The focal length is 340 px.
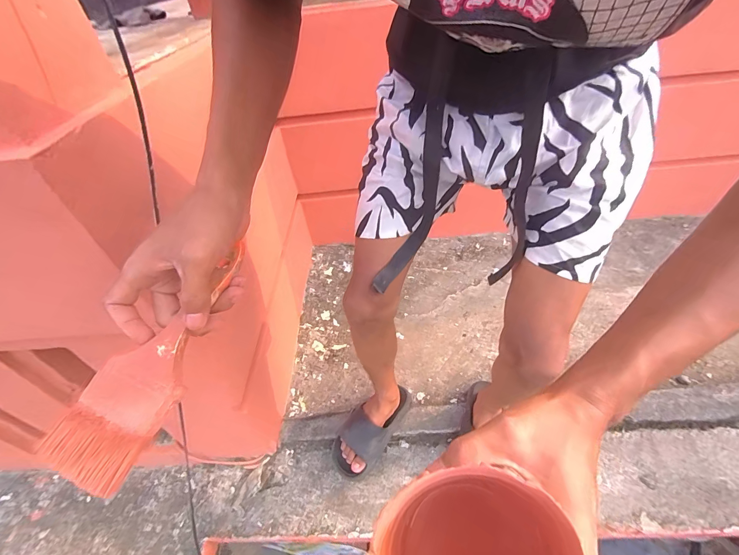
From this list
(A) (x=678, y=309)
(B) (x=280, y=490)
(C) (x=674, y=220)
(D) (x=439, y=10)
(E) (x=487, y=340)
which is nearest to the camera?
(A) (x=678, y=309)

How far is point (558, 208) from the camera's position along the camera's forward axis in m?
0.43

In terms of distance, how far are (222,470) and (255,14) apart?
0.98 meters

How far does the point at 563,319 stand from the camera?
0.45 m

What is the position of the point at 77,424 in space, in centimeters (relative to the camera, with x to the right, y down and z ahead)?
(-20.1, 10.1, 23.3)

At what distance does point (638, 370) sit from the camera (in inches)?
8.83

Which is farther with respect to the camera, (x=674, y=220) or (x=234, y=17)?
(x=674, y=220)

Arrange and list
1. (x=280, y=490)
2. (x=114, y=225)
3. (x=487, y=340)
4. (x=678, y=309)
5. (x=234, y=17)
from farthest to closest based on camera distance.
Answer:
(x=487, y=340) → (x=280, y=490) → (x=114, y=225) → (x=234, y=17) → (x=678, y=309)

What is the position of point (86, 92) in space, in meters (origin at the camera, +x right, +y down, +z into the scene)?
(-0.337, -0.219, 0.402)

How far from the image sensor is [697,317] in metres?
0.22

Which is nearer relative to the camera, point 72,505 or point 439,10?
point 439,10

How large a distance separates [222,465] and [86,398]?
783 mm

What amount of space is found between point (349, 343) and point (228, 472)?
1.581 ft

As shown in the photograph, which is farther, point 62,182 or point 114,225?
point 114,225

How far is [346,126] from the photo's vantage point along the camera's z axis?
1.36m

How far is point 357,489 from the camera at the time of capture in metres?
0.83

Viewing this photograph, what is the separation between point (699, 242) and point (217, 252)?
1.152ft

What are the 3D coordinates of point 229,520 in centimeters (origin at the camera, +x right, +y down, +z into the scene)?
(-33.0, 57.4, 79.8)

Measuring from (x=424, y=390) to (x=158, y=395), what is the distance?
2.765ft

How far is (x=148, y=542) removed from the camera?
0.78 metres

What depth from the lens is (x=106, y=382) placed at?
247 mm

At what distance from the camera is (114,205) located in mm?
403

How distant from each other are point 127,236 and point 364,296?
33.2cm
